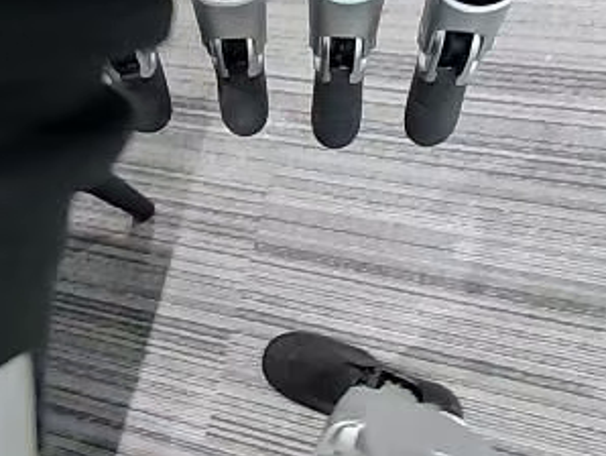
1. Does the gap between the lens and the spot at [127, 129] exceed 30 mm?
Yes
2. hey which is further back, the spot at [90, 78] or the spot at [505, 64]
The spot at [505, 64]
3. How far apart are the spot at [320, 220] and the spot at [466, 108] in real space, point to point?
Around 181 mm
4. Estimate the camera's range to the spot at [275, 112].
Around 698 mm
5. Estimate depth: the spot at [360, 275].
Around 634 mm
